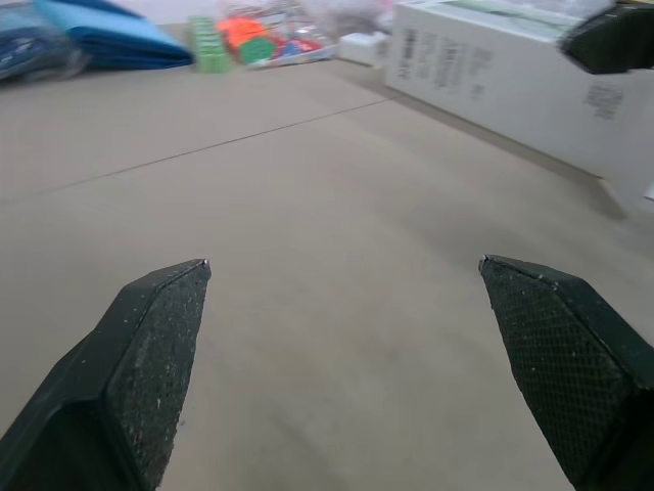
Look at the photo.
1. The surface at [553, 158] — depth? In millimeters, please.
358 mm
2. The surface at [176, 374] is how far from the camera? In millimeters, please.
76 mm
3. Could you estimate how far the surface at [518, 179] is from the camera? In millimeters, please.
319 mm
